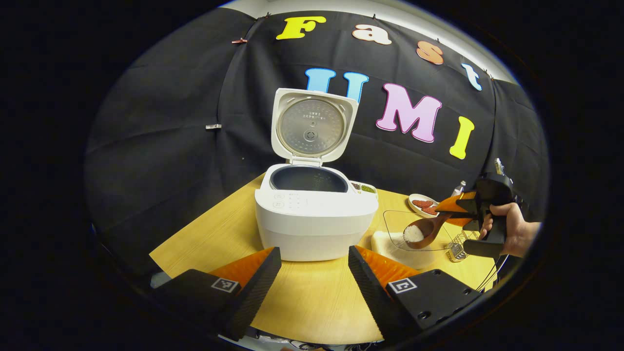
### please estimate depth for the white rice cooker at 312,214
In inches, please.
about 8.8in

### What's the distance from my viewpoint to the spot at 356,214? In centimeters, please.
about 23.7cm

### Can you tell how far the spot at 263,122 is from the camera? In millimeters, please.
about 798mm

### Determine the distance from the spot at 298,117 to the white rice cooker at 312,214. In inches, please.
about 12.7in

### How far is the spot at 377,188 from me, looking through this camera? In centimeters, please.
about 81.0cm

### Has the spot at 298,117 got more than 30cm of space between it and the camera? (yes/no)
yes

